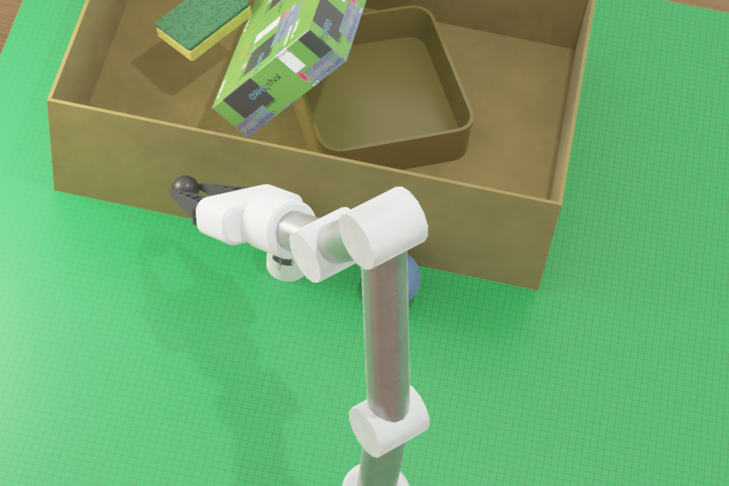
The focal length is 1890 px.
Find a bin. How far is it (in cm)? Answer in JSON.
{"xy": [390, 96], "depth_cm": 242.3}
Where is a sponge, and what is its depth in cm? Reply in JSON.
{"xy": [201, 24], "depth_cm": 231.6}
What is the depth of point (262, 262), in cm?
226.1
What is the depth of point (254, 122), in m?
2.221
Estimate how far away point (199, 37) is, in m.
2.303
